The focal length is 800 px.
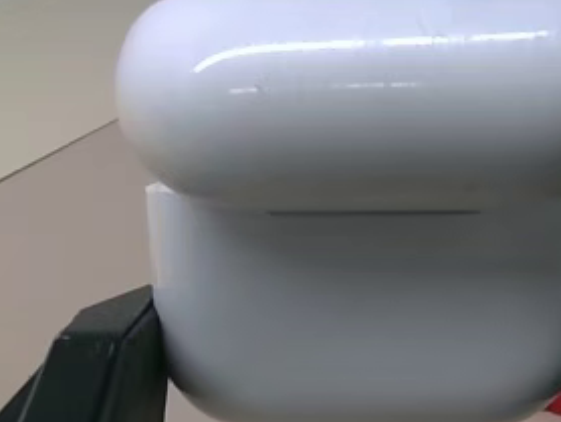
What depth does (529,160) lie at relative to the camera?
70mm

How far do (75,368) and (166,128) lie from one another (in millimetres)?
24

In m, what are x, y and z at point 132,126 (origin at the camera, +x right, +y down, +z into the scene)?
(-0.014, -0.008, 0.075)

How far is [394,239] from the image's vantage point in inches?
3.27

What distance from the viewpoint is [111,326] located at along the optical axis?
0.272 ft

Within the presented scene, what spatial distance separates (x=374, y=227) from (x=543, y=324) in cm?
2.1

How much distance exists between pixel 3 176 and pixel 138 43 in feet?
1.153

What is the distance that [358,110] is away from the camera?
0.230 ft

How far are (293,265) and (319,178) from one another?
0.048 feet

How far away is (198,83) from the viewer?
7.1 centimetres

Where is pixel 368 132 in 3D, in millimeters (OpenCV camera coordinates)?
(8, -7, 70)

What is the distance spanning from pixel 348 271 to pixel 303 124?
0.066ft

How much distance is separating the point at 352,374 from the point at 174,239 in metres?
0.024

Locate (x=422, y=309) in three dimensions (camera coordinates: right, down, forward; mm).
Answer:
(15, 11, 85)

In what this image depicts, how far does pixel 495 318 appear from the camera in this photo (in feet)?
0.276

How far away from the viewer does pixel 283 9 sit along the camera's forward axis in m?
0.075

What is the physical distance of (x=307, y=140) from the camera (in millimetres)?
71

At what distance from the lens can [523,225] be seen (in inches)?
3.22
